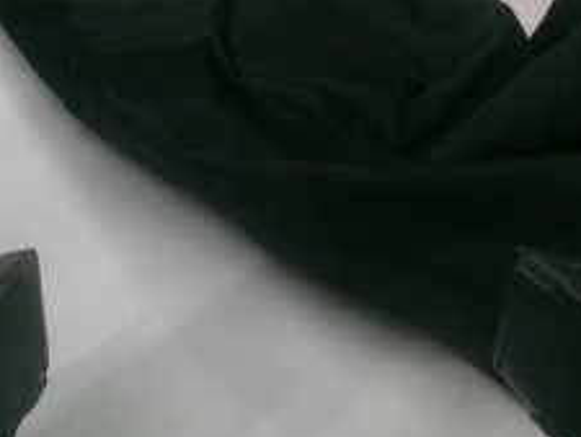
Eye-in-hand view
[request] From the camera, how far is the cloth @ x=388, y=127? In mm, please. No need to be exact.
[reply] 192 millimeters
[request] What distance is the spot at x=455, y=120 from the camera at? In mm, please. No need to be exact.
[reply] 204 millimeters
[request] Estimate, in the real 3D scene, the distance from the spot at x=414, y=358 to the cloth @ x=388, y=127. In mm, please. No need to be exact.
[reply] 79 millimeters
